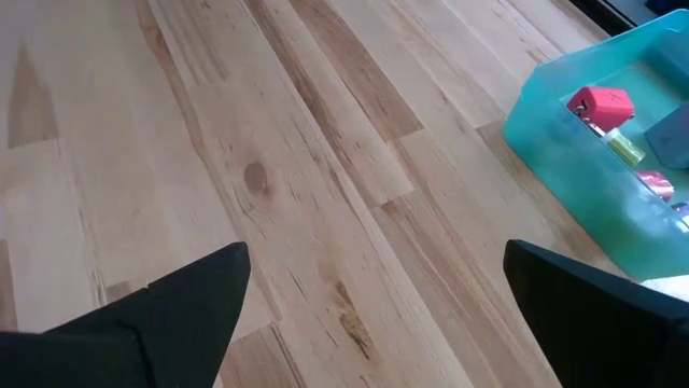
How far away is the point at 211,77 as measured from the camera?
0.997 feet

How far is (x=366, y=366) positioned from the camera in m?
0.21

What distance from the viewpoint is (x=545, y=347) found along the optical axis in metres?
0.09

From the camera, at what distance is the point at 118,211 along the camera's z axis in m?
0.23

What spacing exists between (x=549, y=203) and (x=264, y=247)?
9.31 inches

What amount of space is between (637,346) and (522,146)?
27.0 centimetres

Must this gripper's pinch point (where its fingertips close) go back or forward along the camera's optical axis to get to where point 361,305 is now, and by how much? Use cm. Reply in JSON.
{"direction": "forward", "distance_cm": 12.0}

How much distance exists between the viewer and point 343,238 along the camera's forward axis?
25.0cm

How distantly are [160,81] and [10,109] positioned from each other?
0.344 ft

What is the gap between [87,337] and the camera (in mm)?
48

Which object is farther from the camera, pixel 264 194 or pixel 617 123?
pixel 617 123

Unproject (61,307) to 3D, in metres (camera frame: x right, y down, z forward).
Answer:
(-0.170, 0.067, 0.201)

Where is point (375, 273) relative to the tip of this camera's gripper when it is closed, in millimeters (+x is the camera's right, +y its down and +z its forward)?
(6, 36, 132)

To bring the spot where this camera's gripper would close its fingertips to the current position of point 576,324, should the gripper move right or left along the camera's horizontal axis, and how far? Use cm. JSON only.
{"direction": "right", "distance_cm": 4.0}

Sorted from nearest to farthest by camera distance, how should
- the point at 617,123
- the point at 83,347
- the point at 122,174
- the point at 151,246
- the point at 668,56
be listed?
1. the point at 83,347
2. the point at 151,246
3. the point at 122,174
4. the point at 617,123
5. the point at 668,56

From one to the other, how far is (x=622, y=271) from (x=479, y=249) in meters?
0.12

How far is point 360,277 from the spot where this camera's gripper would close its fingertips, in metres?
0.14

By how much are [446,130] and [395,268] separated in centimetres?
14.2

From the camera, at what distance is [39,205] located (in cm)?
22.7

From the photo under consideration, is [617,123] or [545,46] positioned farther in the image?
[545,46]

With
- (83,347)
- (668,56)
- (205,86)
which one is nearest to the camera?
(83,347)

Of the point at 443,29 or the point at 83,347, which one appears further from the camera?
the point at 443,29

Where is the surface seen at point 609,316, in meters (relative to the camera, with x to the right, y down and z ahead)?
(0.052, 0.025, 0.070)

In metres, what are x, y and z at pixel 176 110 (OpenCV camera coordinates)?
(-0.143, -0.068, 0.281)

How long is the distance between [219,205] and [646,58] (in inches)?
19.53

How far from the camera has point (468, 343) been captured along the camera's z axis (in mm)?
228

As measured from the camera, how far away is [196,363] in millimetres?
76
